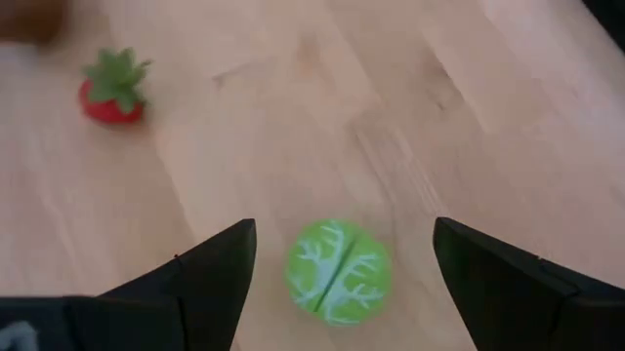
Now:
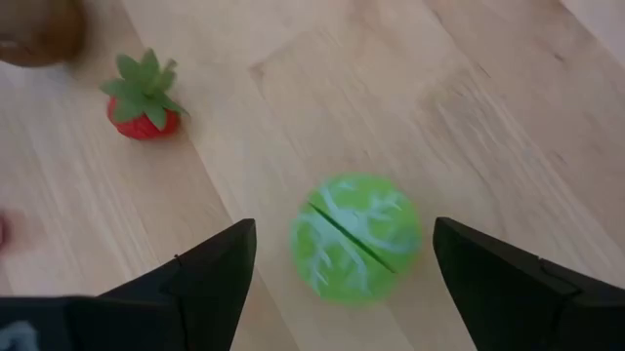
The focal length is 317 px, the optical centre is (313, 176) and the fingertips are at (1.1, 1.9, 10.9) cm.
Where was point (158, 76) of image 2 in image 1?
[130, 71]
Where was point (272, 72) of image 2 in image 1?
[231, 84]
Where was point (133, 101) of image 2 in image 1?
[107, 86]
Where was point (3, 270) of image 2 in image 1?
out of view
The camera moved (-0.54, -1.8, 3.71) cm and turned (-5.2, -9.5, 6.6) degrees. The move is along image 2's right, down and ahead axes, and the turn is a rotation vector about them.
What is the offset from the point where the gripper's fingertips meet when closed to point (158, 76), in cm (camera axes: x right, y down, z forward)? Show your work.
Match in image 1: (130, 71)
Lens distortion: small
Corrected for the turn = (130, 71) rotated by (5.2, 9.5, -6.6) degrees = (179, 66)
Parallax in x = 179 - 158 = 21 px
Pixels from centre = 179 - 313 = -134 px
Depth = (focal length * move right - pixels from centre * move ahead) / parallax = (317 * (-0.54) - (-134) * 3.71) / 21 = (-171.18 - (-497.14)) / 21 = 325.96 / 21 = 15.5 cm
Right of the camera: about -7.7 cm
Down from the camera: about -5.0 cm
Offset = (right, down, depth) - fingertips = (-7.7, -5.0, 15.5) - (1.1, 1.9, 10.9) = (-8.8, -6.9, 4.6) cm
Between the fingers? no
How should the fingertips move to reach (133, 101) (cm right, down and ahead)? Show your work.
Match in image 1: (107, 86)
Lens distortion: small
Corrected for the turn = (107, 86) rotated by (5.2, 9.5, -6.6) degrees = (161, 84)
Parallax in x = 161 - 133 = 28 px
Pixels from centre = 161 - 313 = -152 px
Depth = (focal length * move right - pixels from centre * move ahead) / parallax = (317 * (-0.54) - (-152) * 3.71) / 28 = (-171.18 - (-563.92)) / 28 = 392.74 / 28 = 14.0 cm
Right of the camera: about -8.1 cm
Down from the camera: about -3.4 cm
Offset = (right, down, depth) - fingertips = (-8.1, -3.4, 14.0) - (1.1, 1.9, 10.9) = (-9.2, -5.3, 3.1) cm
Between the fingers? no
